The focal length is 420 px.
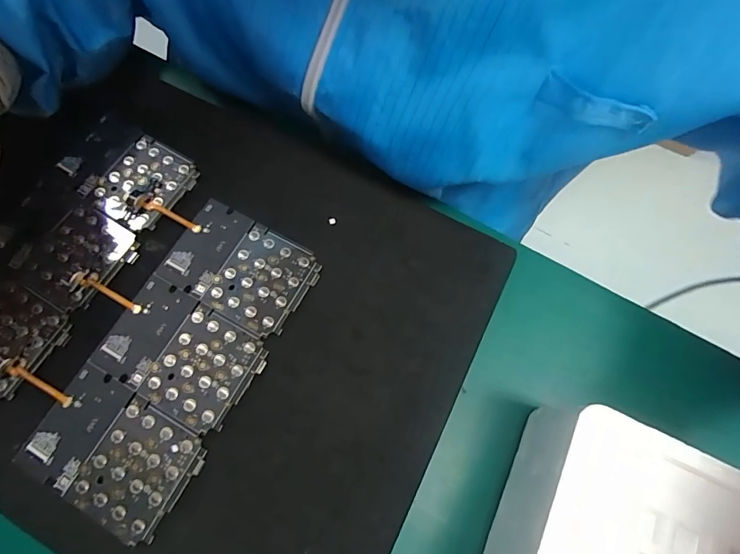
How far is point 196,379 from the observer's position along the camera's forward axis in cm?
20.8

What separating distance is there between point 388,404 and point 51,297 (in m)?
0.19

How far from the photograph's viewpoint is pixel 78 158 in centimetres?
24.0

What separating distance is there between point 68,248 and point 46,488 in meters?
0.12

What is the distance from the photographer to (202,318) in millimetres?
220

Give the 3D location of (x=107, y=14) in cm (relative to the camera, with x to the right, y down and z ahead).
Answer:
(-16.3, -16.3, 24.5)

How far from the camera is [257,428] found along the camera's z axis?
0.21 metres

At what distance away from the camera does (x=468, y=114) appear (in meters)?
0.20

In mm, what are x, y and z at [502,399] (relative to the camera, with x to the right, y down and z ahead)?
(78, 74, 259)

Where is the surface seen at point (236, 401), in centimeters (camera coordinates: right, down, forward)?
(-6.8, 6.4, 20.7)

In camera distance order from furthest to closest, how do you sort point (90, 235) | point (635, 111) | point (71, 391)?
point (90, 235), point (71, 391), point (635, 111)

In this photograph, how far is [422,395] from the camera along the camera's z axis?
22.4cm

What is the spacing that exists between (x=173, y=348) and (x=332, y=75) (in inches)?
6.40

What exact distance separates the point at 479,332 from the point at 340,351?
0.08m

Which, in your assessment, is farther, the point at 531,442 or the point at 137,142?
the point at 137,142

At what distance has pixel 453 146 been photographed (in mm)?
211

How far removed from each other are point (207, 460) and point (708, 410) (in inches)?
10.47

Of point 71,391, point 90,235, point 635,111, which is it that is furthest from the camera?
point 90,235

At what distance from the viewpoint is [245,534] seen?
0.627 ft

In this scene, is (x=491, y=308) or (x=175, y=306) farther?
(x=491, y=308)

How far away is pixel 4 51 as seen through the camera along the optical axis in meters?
0.20

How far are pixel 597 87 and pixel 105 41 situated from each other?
10.89 inches
